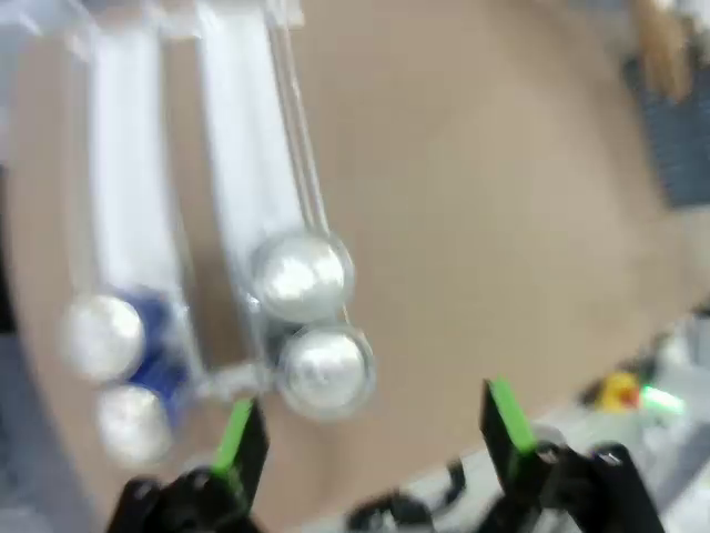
**Question:** How far does the can at pixel (x=326, y=361) lie from the point of view of this shot? Roughly is fine. Write numbers in words.
**Answer:** Twenty-two centimetres.

**Question:** the can at pixel (x=326, y=361) broader than 3 centimetres
Yes or no?
**Answer:** Yes.

